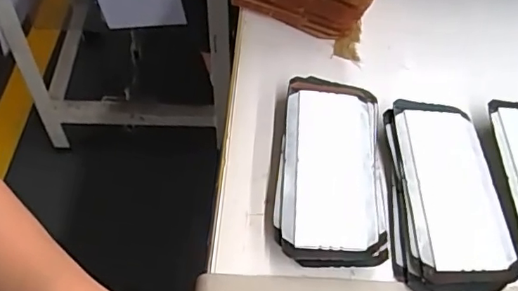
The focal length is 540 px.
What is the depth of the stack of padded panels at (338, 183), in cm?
44.9
